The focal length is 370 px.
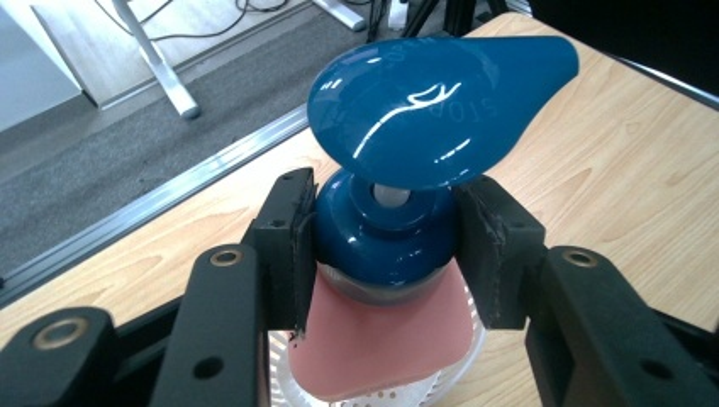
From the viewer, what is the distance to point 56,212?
1.13 metres

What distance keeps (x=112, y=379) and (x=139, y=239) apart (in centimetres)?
31.7

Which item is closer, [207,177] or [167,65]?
[207,177]

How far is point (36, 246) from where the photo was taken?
1.07 metres

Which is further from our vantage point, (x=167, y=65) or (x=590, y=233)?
(x=167, y=65)

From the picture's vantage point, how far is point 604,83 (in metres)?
0.39

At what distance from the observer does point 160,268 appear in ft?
1.04

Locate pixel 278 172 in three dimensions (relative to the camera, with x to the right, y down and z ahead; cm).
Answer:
(-7.9, -3.1, 36.1)

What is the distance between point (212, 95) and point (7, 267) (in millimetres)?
807

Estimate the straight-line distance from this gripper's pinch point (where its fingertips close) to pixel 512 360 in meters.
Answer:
0.21

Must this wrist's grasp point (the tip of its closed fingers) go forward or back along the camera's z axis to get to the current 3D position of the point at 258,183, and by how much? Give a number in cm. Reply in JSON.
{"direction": "forward", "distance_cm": 24.4}

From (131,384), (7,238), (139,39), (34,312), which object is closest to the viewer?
(131,384)

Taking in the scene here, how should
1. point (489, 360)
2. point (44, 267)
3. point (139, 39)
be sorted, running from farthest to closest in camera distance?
point (139, 39) > point (44, 267) > point (489, 360)

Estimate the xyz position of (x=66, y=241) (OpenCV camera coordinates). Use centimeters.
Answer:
(-83.4, 10.8, 104.0)

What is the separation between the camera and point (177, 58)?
1.49m

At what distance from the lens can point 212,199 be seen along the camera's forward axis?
1.152ft

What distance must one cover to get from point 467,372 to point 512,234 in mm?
217

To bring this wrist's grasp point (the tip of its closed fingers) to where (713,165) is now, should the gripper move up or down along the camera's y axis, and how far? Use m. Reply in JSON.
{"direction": "up", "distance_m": 0.037}

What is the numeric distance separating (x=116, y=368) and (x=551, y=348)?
0.08 m

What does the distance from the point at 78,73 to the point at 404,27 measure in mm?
1319

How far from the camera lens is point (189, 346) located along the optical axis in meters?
0.05

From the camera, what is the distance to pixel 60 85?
1.27m

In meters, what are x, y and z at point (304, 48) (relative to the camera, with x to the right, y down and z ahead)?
(-0.222, -0.624, 1.473)

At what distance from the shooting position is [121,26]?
1.58m

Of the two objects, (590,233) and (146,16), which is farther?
(146,16)

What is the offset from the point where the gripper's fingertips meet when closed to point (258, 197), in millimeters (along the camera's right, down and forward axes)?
(-105, -8, 236)

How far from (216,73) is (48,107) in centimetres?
58.6
